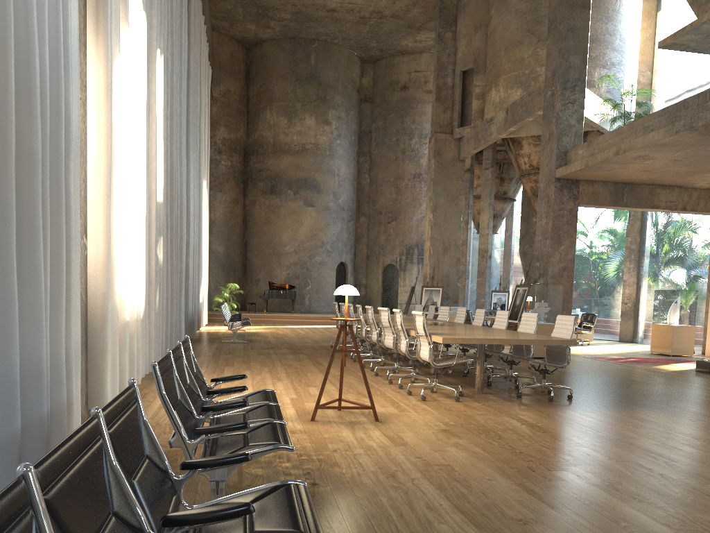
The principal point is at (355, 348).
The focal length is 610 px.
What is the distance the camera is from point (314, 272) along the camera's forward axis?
25881 mm

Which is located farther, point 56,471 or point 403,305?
point 403,305

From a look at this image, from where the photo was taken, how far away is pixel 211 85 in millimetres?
24638

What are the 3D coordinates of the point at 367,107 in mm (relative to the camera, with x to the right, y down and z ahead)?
(580, -10920, 27550)

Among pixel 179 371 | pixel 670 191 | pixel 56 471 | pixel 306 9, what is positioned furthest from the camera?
pixel 306 9

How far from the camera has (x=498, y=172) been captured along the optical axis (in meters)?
21.5

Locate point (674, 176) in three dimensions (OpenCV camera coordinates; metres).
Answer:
(6.64, -3.58, 12.67)

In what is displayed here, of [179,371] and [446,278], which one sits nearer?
[179,371]

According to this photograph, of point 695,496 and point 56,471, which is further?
point 695,496

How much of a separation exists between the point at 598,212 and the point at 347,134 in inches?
427

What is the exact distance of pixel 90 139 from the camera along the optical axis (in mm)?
5336

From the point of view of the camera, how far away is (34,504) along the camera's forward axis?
1.19m

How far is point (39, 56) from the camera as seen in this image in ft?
11.6

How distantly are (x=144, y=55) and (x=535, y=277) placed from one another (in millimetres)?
9665

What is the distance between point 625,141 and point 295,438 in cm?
940

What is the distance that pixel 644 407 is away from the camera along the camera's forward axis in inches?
277

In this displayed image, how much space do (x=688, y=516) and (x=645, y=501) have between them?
10.7 inches

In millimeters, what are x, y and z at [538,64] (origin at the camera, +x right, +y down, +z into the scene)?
(4892, -7590, 16254)

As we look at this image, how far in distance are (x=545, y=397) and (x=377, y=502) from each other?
4626 millimetres

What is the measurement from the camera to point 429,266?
65.8 ft

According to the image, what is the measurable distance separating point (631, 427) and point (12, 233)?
5388 mm

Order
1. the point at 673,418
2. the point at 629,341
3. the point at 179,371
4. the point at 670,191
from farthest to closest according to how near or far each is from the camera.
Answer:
the point at 629,341, the point at 670,191, the point at 673,418, the point at 179,371

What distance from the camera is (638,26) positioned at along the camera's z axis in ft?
82.9
